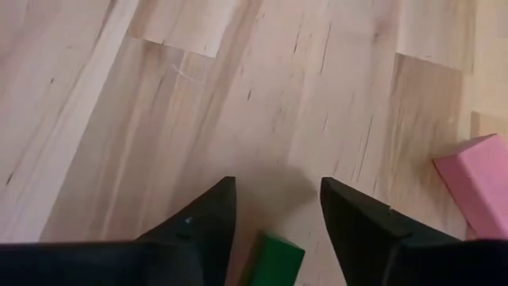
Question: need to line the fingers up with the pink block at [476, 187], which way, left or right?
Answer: right

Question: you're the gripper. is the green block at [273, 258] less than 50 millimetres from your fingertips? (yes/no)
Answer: Yes

